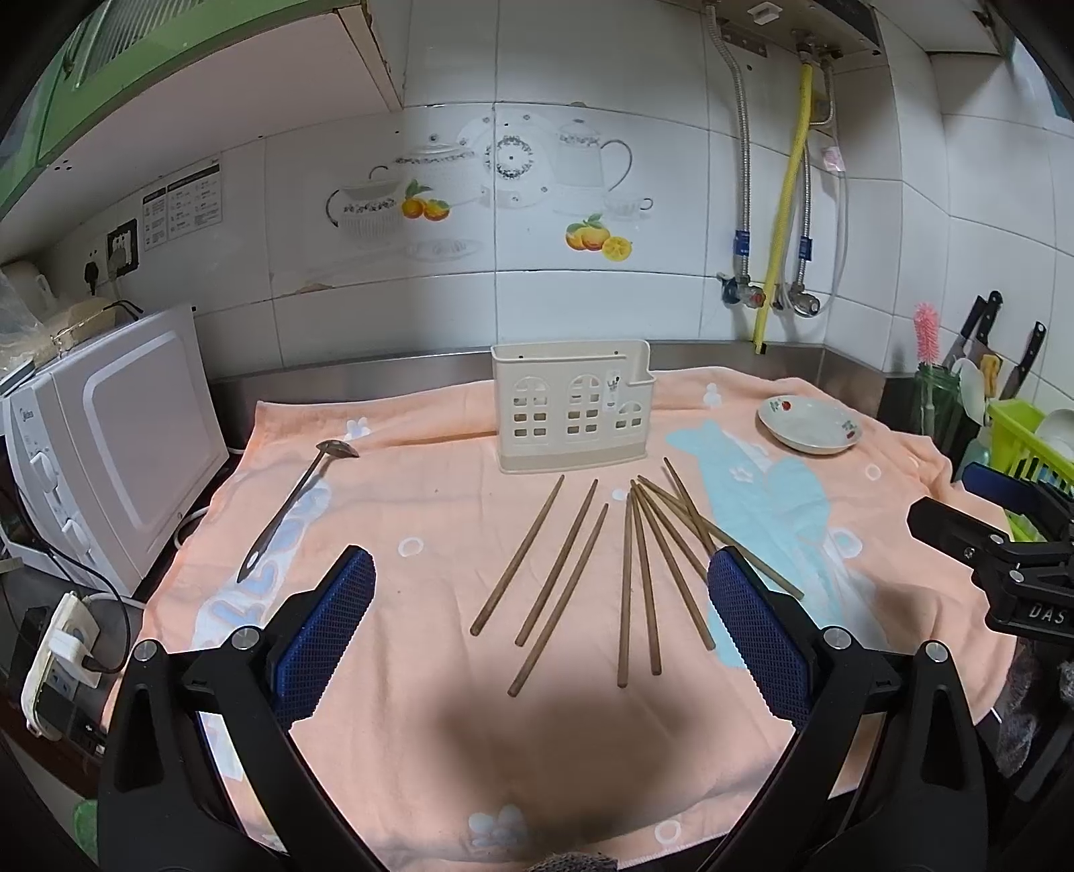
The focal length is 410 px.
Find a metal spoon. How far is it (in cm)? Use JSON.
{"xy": [333, 446], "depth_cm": 48.0}
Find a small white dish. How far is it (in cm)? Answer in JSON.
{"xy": [807, 425], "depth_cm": 59.2}
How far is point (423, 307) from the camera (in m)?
0.542
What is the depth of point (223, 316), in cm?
47.0
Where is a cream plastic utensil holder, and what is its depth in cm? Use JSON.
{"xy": [572, 404], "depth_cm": 46.9}
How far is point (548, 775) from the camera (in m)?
0.187
